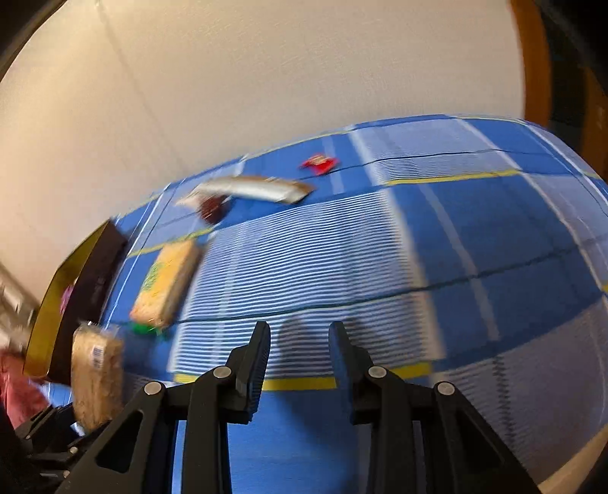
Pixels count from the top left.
Camera distance of the point at column 455, row 110? Give it in centimeters. Answer in JSON. Answer: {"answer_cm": 29.3}
I need to know if the point at column 264, row 439 is closer than 7 cm to the camera. Answer in JSON. Answer: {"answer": false}
Is it the point at column 340, row 231 or the point at column 496, row 293 that's closer to the camera? Answer in JSON. Answer: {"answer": "point at column 496, row 293"}
Need the farther of the point at column 488, row 268 and the point at column 311, row 75 from the camera. Answer in JSON. Answer: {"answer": "point at column 311, row 75"}
